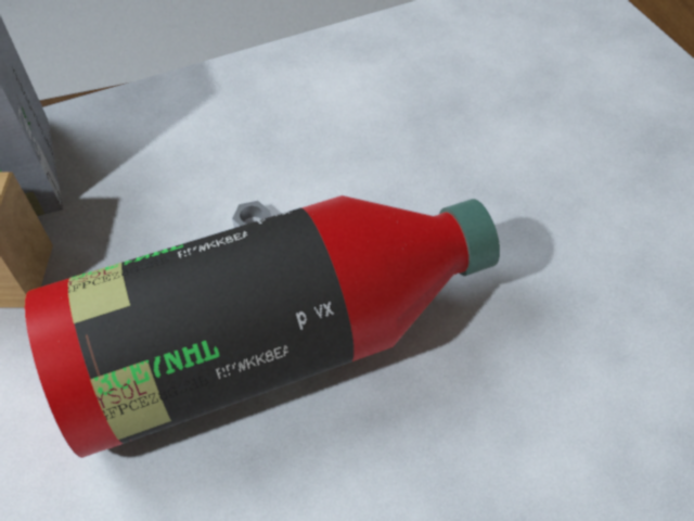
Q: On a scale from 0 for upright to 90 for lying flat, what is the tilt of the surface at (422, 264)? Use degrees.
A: 39
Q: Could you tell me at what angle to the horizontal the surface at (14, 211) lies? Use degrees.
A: 90
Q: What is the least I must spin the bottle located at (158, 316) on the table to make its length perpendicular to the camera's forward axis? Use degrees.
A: 22
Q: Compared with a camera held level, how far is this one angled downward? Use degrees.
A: 54
